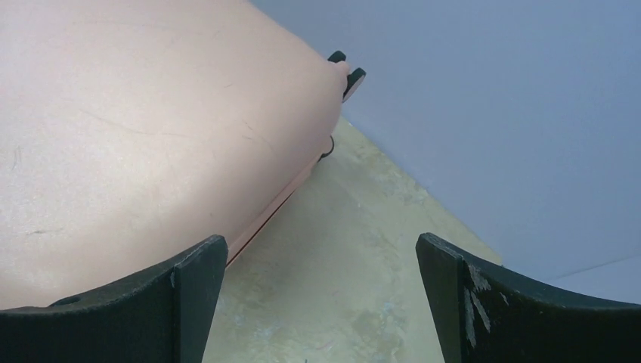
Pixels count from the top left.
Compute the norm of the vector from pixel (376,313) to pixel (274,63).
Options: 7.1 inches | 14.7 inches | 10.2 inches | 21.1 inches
14.7 inches
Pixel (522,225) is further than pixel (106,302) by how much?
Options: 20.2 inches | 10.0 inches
20.2 inches
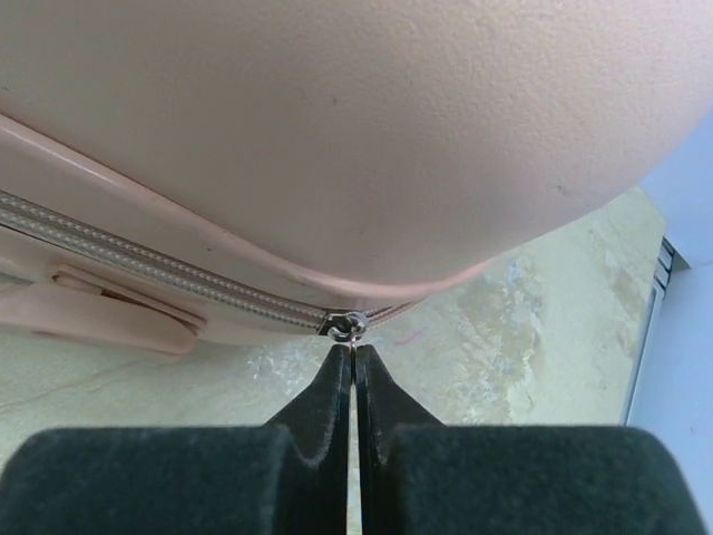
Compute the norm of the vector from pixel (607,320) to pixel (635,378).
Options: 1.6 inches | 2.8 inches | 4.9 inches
2.8 inches
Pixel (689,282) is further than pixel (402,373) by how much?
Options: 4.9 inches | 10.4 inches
10.4 inches
